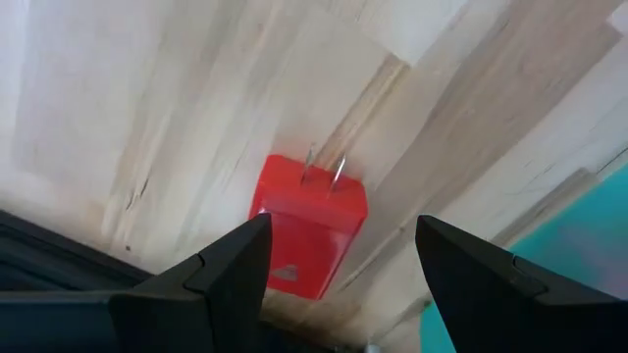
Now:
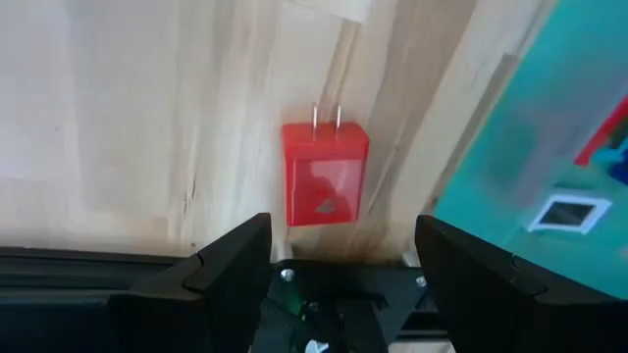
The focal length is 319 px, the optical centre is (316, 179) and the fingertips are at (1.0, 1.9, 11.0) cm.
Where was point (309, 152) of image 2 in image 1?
[288, 199]
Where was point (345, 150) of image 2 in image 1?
[334, 212]
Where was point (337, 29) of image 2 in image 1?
[377, 61]
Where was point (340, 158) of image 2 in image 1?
[324, 221]
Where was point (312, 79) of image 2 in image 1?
[324, 113]
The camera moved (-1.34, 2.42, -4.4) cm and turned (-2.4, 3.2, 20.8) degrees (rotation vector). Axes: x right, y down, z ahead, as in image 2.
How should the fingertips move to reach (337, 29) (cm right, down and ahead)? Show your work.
In image 1: (377, 61)
Lens distortion: small
Corrected for the turn = (377, 61) rotated by (2.4, -3.2, -20.8) degrees = (311, 35)
Parallax in x = 311 - 337 = -26 px
Pixels from centre = 311 - 316 = -5 px
Depth = (focal length × move right - pixels from centre × move ahead) / parallax = (319 × (-1.34) - (-5) × (-4.4)) / (-26) = (-427.46 - 22) / (-26) = -449.46 / (-26) = 17.3 cm
Right of the camera = (x - centre x) × depth / focal length = (337 - 316) × 17.3 / 319 = 1.1 cm
Down from the camera = (y - centre y) × depth / focal length = (29 - 179) × 17.3 / 319 = -8.1 cm
From the fingertips = (right, down, depth) - fingertips = (1.1, -8.1, 17.3) - (1.0, 1.9, 11.0) = (0.1, -10.0, 6.3) cm
Would the fingertips close on that exact spot? no
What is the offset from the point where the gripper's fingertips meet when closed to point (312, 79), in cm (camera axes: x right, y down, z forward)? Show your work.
In image 1: (324, 113)
Lens distortion: small
Corrected for the turn = (324, 113) rotated by (2.4, -3.2, -20.8) degrees = (280, 104)
Parallax in x = 280 - 312 = -32 px
Pixels from centre = 280 - 316 = -36 px
Depth = (focal length × move right - pixels from centre × move ahead) / parallax = (319 × (-1.34) - (-36) × (-4.4)) / (-32) = (-427.46 - 158.4) / (-32) = -585.86 / (-32) = 18.3 cm
Right of the camera = (x - centre x) × depth / focal length = (312 - 316) × 18.3 / 319 = -0.2 cm
Down from the camera = (y - centre y) × depth / focal length = (79 - 179) × 18.3 / 319 = -5.7 cm
From the fingertips = (right, down, depth) - fingertips = (-0.2, -5.7, 18.3) - (1.0, 1.9, 11.0) = (-1.2, -7.6, 7.3) cm
Would the fingertips close on that exact spot? no
